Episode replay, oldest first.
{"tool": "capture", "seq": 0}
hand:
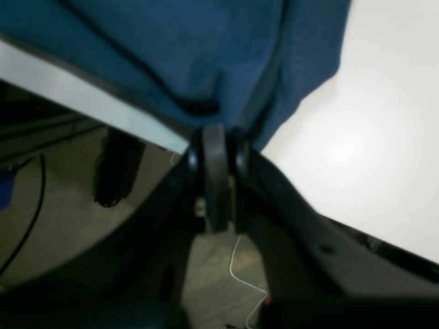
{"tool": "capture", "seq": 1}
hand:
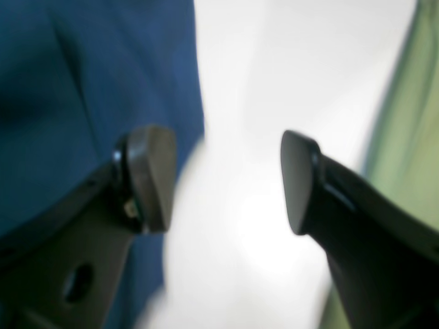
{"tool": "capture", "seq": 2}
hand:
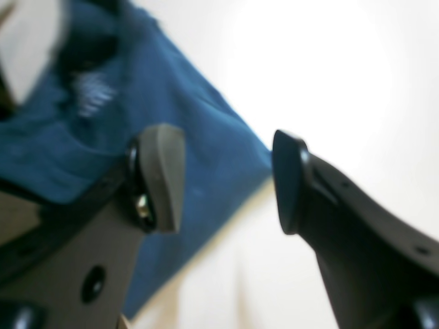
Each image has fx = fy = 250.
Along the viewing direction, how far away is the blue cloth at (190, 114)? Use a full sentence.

In camera coordinates, the blue cloth at (190, 114) has a depth of 169 millimetres.

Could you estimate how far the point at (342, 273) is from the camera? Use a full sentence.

From the look of it, the point at (342, 273) is 71 millimetres from the camera.

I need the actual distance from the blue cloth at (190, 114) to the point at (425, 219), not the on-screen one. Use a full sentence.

The blue cloth at (190, 114) and the point at (425, 219) sit about 201 millimetres from each other.

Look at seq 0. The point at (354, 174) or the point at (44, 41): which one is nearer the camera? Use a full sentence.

Checking the point at (354, 174) against the point at (44, 41), the one with less depth is the point at (44, 41).

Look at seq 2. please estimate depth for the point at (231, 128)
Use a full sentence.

Looking through the camera, the point at (231, 128) is about 164 millimetres away.

